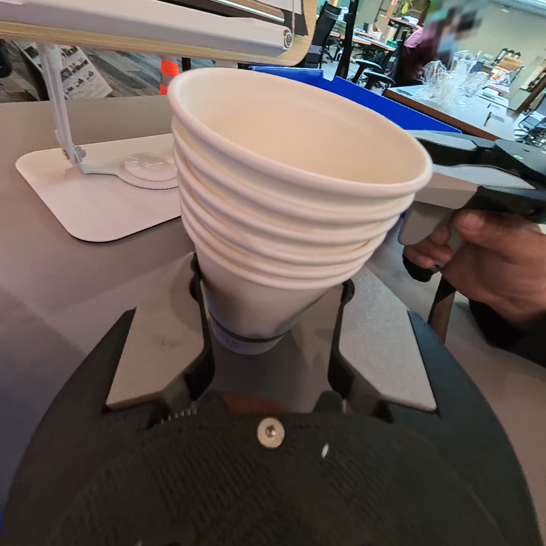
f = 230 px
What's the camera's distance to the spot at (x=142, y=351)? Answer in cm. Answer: approx. 7 centimetres
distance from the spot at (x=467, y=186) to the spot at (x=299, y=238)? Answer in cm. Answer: approx. 13 centimetres
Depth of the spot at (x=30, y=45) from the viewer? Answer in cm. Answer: approx. 137 centimetres
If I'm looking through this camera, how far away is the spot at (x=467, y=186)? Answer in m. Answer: approx. 0.13 metres
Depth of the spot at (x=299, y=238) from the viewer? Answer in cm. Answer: approx. 6 centimetres
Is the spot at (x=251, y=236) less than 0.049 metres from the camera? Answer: no
